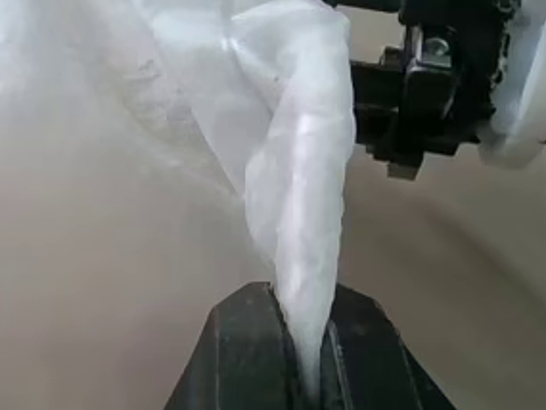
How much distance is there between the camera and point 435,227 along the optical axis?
0.265m

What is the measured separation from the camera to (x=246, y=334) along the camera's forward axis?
0.250 feet

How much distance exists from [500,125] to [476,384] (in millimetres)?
75

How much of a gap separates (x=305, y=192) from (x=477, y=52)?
0.380 ft

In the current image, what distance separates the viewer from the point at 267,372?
0.070 m

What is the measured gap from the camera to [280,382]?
6.9 centimetres

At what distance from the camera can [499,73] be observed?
196 millimetres

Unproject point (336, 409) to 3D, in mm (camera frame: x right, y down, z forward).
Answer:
(6, 18, 67)

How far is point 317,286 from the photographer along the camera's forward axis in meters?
0.082

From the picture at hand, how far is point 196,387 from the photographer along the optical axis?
0.070 m

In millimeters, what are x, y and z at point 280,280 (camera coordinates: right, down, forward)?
(1, 9, 85)

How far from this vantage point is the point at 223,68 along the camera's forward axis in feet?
0.454

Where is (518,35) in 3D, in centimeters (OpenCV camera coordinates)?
(5.9, -4.1, 19.1)

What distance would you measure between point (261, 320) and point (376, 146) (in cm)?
13.7

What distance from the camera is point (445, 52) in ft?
0.623
